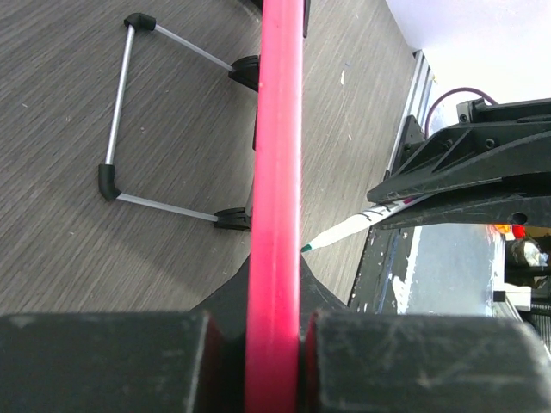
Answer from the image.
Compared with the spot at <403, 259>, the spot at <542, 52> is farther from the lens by 5.4 in.
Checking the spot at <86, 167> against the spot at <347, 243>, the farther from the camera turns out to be the spot at <347, 243>.
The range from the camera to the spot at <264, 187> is 2.6 in.
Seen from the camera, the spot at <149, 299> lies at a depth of 10.7 in.
